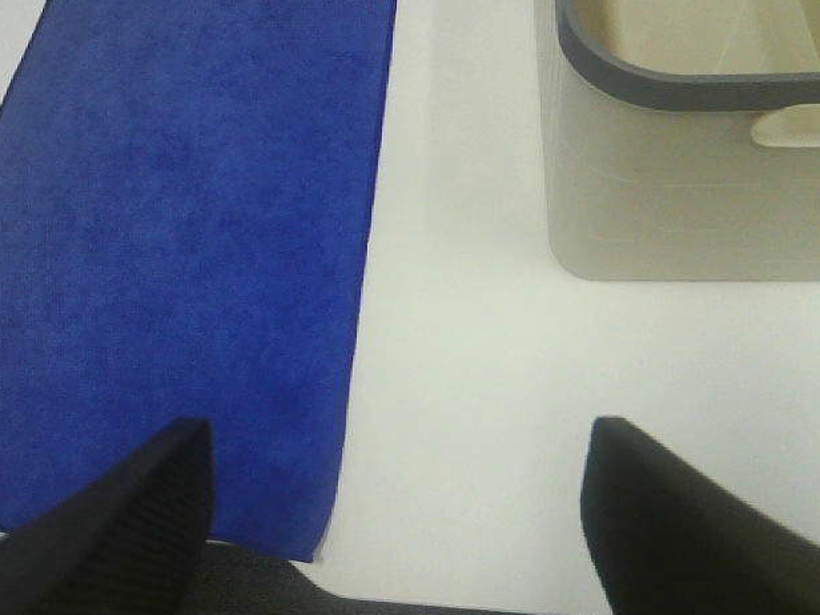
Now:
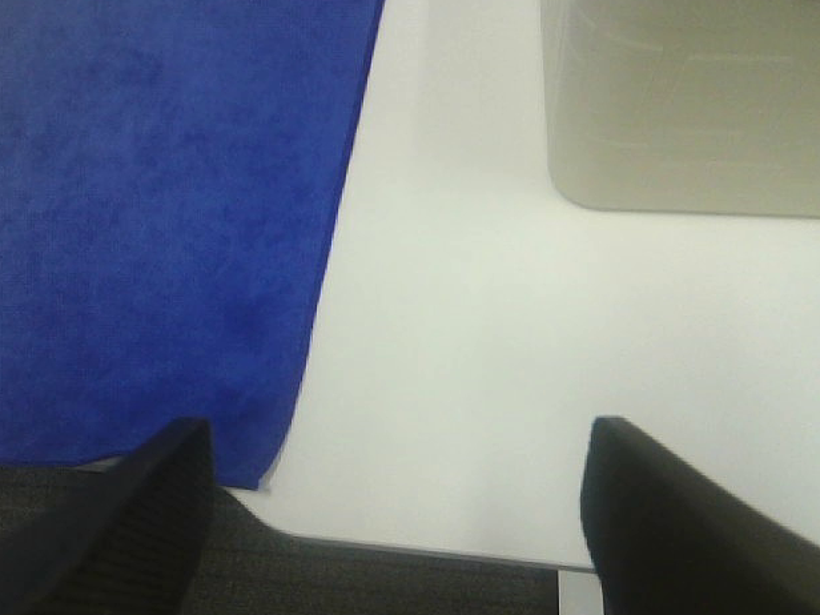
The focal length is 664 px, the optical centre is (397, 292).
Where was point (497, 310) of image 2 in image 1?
[508, 384]
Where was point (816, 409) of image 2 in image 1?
[788, 468]
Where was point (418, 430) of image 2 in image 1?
[444, 500]
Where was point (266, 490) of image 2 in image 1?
[319, 559]
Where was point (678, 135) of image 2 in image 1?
[664, 234]
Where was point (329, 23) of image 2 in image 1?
[341, 92]
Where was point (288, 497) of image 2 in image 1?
[338, 564]
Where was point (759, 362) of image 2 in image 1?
[740, 426]
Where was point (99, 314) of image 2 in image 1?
[163, 403]
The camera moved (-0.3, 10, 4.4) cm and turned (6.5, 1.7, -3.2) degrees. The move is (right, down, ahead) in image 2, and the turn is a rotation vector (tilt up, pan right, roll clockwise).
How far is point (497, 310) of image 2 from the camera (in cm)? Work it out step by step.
Same point in image 1: (508, 384)
Lens distortion: small
Corrected for the turn = (508, 384) rotated by (-6.5, -1.7, 3.2) degrees = (483, 467)
Shift in y = 467 - 310 = 157 px
Pixels from centre = 467 - 292 = 175 px
Depth = (focal length * move down - pixels from centre * move ahead) / shift = (664 * 10 - 175 * 4.4) / 157 = (6640 - 770) / 157 = 5870 / 157 = 37.4 cm
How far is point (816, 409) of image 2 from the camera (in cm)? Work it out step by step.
Same point in image 1: (788, 468)
Lens distortion: small
Corrected for the turn = (788, 468) rotated by (-6.5, -1.7, 3.2) degrees = (764, 570)
Shift in y = 570 - 409 = 161 px
Pixels from centre = 570 - 292 = 278 px
Depth = (focal length * move down - pixels from centre * move ahead) / shift = (664 * 10 - 278 * 4.4) / 161 = (6640 - 1223.2) / 161 = 5416.8 / 161 = 33.6 cm
